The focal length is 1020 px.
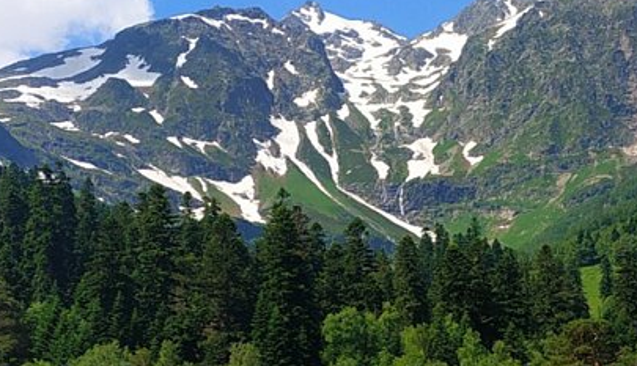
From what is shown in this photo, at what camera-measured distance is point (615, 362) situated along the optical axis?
65.2 metres

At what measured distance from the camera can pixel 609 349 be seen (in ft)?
215

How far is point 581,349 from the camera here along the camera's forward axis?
65087mm

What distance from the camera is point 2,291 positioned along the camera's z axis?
79667 millimetres

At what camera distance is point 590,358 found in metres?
65.5

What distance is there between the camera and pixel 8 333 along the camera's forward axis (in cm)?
7700

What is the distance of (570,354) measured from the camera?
65.9 meters

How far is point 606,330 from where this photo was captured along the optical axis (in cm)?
6545

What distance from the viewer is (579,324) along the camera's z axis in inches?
2574
